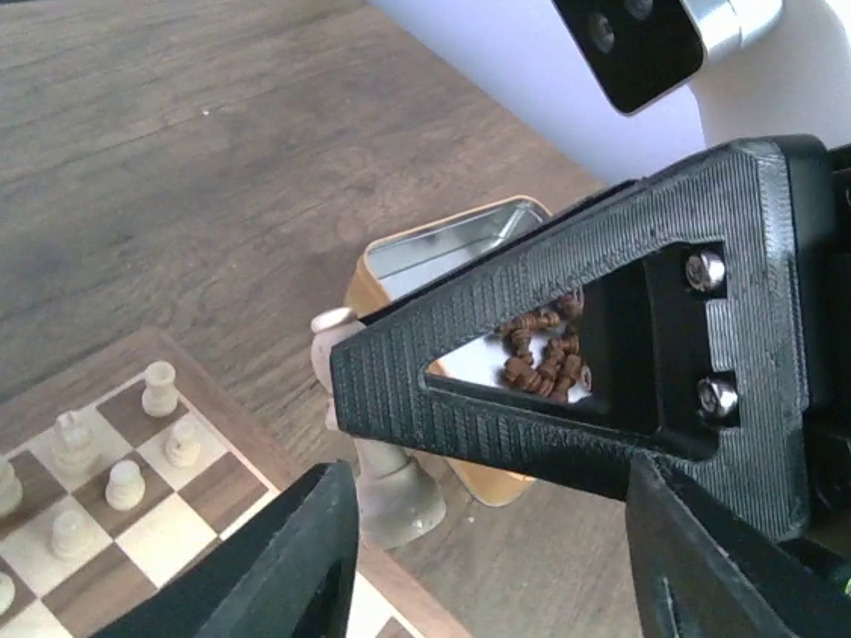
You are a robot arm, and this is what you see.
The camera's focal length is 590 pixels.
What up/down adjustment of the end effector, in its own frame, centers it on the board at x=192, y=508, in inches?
down: 5.7 inches
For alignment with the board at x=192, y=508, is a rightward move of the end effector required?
no
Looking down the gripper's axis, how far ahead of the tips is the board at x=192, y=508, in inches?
5.4 inches
